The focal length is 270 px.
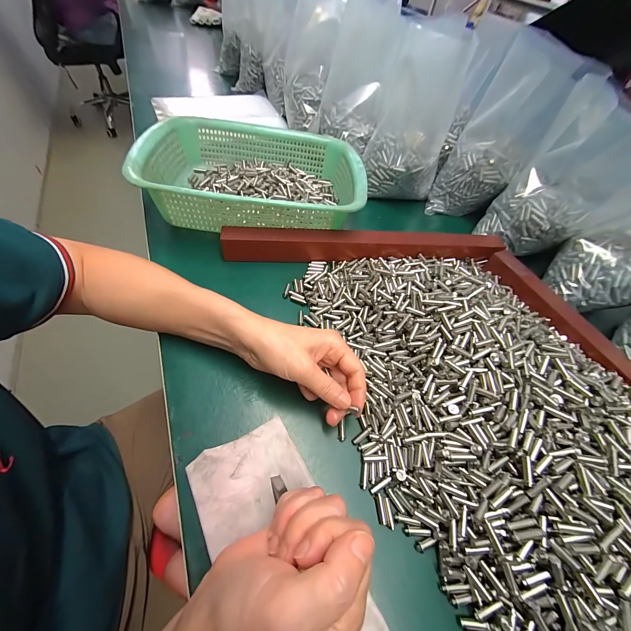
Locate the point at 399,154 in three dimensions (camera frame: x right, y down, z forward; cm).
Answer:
(13.3, -25.5, 43.3)

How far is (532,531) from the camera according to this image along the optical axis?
0.19 metres

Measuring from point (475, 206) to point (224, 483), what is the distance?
539 mm

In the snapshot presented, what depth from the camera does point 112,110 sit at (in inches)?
80.53

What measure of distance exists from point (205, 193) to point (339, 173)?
0.25 metres

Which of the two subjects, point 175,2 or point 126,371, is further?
point 175,2

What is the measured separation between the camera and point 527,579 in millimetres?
187

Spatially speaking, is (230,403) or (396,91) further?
(396,91)

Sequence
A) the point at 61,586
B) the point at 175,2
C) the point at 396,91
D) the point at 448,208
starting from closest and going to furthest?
the point at 61,586 < the point at 396,91 < the point at 448,208 < the point at 175,2

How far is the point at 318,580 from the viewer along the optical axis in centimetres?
12.1

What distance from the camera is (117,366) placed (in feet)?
1.60

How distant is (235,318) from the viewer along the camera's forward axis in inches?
9.43

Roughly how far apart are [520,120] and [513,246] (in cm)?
16.7

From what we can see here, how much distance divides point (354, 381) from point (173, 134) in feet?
1.45

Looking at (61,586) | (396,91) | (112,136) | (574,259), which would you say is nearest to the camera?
(61,586)

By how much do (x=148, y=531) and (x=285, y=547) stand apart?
335mm

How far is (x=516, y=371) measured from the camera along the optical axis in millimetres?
258

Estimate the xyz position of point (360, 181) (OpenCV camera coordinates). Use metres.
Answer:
(0.061, -0.184, 0.374)

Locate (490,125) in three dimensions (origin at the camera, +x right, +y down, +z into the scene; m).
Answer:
(0.252, -0.273, 0.392)

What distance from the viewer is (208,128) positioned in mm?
436

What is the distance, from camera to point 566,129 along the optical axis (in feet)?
1.15

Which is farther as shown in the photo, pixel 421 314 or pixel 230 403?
pixel 421 314

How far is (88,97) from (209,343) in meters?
2.78
